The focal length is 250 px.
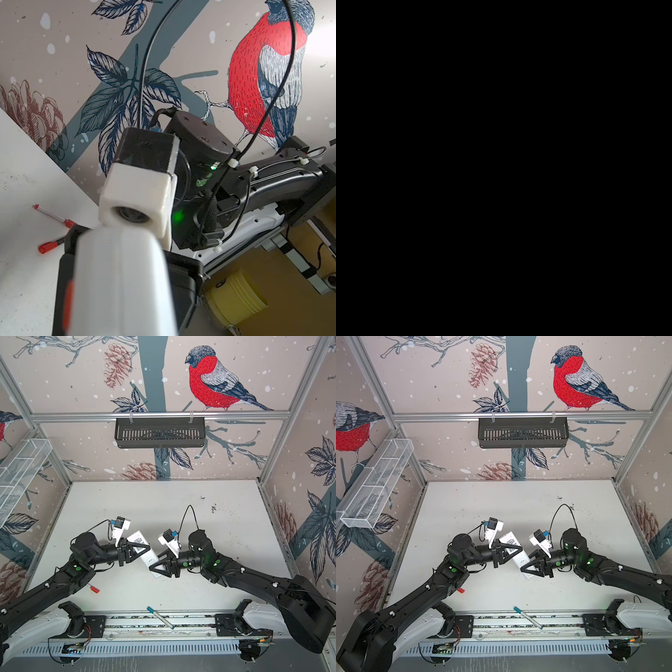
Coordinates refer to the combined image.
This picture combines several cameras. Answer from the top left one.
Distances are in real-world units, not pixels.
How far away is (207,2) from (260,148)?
357mm

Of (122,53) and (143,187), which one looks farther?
(122,53)

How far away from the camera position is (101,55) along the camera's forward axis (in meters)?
0.641

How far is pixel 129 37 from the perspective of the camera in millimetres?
633

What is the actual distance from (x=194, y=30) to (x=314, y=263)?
27.34 inches

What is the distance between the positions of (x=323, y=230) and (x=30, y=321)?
0.655 meters

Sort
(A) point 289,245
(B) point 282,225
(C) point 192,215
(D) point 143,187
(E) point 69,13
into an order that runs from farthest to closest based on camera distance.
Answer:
(A) point 289,245
(E) point 69,13
(B) point 282,225
(C) point 192,215
(D) point 143,187

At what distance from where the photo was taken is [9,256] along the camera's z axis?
1.112ft

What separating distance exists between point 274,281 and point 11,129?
35.20 inches

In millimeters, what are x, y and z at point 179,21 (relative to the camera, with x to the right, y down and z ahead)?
(17, -321, 632)

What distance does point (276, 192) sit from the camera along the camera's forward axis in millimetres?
375

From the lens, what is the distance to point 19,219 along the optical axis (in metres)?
0.404

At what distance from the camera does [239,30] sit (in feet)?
2.120

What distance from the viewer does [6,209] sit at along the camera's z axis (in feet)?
1.290

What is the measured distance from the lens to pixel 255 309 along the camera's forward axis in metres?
0.758

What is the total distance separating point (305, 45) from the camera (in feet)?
2.197

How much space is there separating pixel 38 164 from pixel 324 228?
0.700 m

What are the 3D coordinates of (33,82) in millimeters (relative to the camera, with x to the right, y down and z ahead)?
(-379, -227, 647)

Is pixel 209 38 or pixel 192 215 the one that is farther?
pixel 209 38

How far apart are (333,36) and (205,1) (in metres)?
0.289

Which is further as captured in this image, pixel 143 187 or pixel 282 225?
pixel 282 225

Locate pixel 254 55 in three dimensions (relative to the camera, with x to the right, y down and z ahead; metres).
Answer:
(0.189, -0.244, 0.665)

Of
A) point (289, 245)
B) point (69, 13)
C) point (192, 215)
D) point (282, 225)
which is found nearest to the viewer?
point (192, 215)
